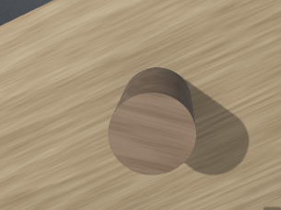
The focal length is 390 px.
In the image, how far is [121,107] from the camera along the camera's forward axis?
21.1 centimetres

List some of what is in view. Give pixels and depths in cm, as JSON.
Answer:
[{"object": "cylinder", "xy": [153, 123], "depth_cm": 21.2}]

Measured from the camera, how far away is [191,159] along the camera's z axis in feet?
0.94

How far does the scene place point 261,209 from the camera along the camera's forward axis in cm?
29.4

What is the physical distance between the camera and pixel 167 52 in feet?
0.86
